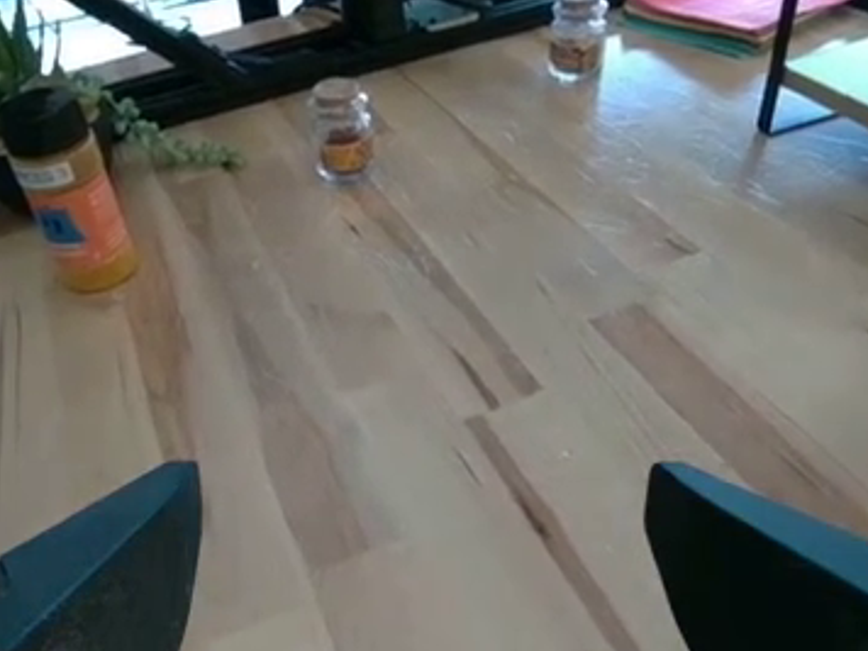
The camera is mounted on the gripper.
required lateral move for the black cap: left
the black cap along-axis distance ahead of gripper (cm): 33.3
hand-cam up/down offset from the gripper axis to the black cap (cm; use signs: + is down): -2.7
